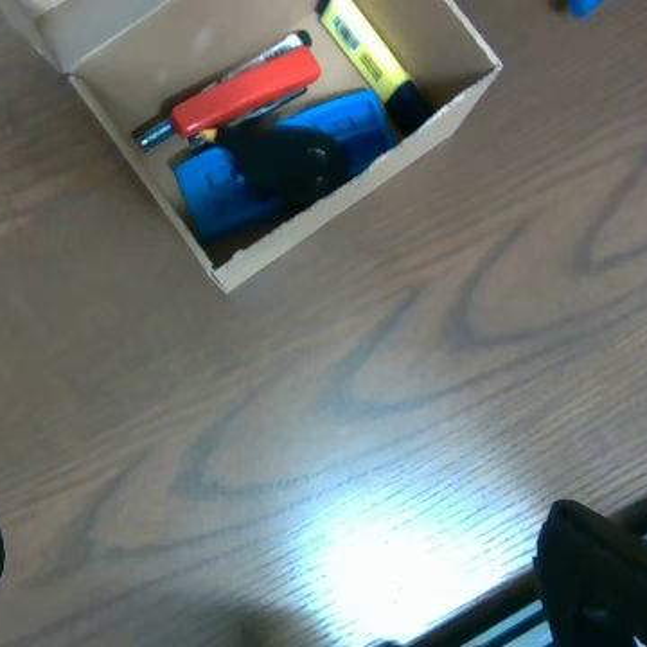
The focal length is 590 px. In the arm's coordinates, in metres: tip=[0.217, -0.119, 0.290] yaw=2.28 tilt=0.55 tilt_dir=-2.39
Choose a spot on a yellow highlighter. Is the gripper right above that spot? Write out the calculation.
Yellow highlighter: at (353, 33)
Going straight down, the gripper lands at: (271, 415)
Error right in the picture: about 0.054 m
Error up in the picture: about 0.257 m
Picture right, in the arm's axes = (cos(yaw), sin(yaw)) = (cos(2.28), sin(2.28)) = (-0.651, 0.759)
Picture up, in the arm's axes = (-sin(yaw), cos(yaw)) = (-0.759, -0.651)
Move = error right * picture right + error up * picture up = 0.054 * (-0.651, 0.759) + 0.257 * (-0.759, -0.651) = (-0.230, -0.126) m
Target = tip + move = (0.217, -0.119) + (-0.230, -0.126) = (-0.013, -0.245) m
Distance to move = sqrt((-0.230)^2 + (-0.126)^2) = 0.262 m
Lined up (within 0.02 m)? 0.262 >= 0.02, so no
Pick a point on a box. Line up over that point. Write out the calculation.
Box: at (141, 51)
Going straight down, the gripper lands at: (271, 415)
Error right in the picture: about -0.075 m
Error up in the picture: about 0.211 m
Picture right, in the arm's axes = (cos(yaw), sin(yaw)) = (cos(2.28), sin(2.28)) = (-0.651, 0.759)
Picture up, in the arm's axes = (-sin(yaw), cos(yaw)) = (-0.759, -0.651)
Move = error right * picture right + error up * picture up = -0.075 * (-0.651, 0.759) + 0.211 * (-0.759, -0.651) = (-0.111, -0.194) m
Target = tip + move = (0.217, -0.119) + (-0.111, -0.194) = (0.106, -0.313) m
Distance to move = sqrt((-0.111)^2 + (-0.194)^2) = 0.224 m
Lined up before the move (within 0.02 m)? 0.224 >= 0.02, so no
